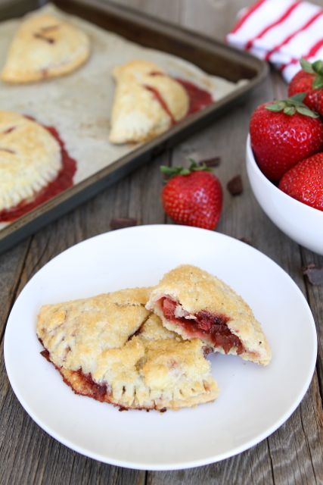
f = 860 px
How far off is the white ceramic plate from whoever took this picture? No need to be exact.
Answer: Looks like 50cm.
Give me the range from the camera to the fresh strawberry at (192, 195). No need to be exact.
Answer: Around 61cm.
Depth estimate for the spot at pixel (262, 186), please. No need to be exact.
Answer: 58cm.
Estimate the camera's range to the spot at pixel (171, 200). No need to be exact.
Answer: About 62cm from the camera.
Am I right that the spot at pixel (316, 24) is closer to the camera than the spot at pixel (162, 234), or not? (yes/no)
Answer: No.
Distance from the spot at pixel (316, 24) to the fresh strawberry at (192, 195)? No need to be exact.
Answer: 31cm
